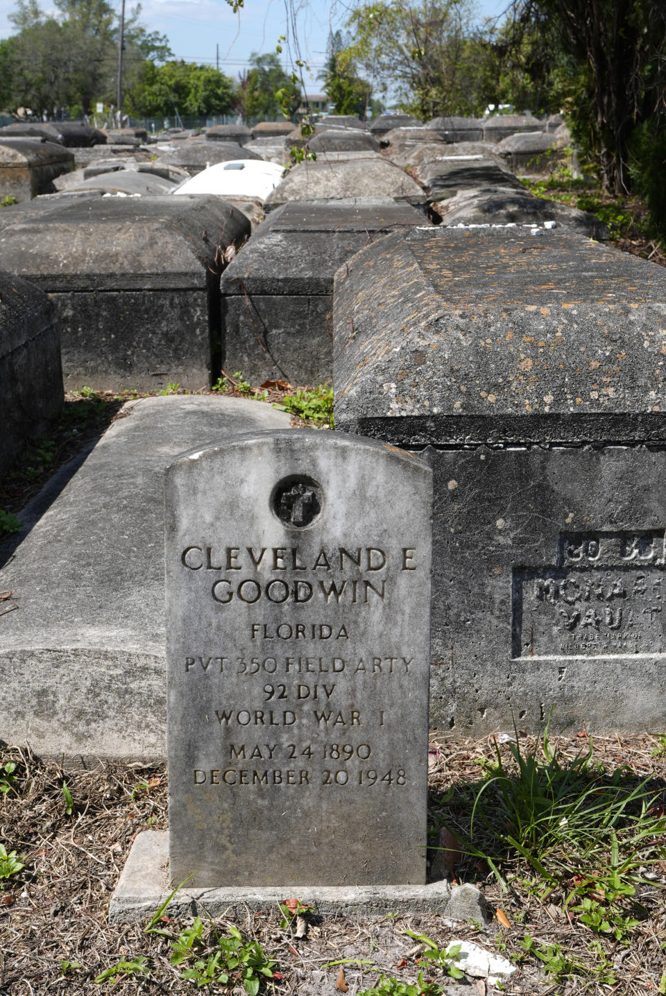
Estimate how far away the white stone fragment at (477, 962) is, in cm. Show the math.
Edges: (449, 943), (514, 974)
Physical span ~ 17.2 cm
Apparent span = sqrt((514 - 449)**2 + (974 - 943)**2) = 72 px
Focal length ~ 920 px
Depth = focal length * physical span / apparent span = 920 * 17.2 / 72 = 219.8 cm
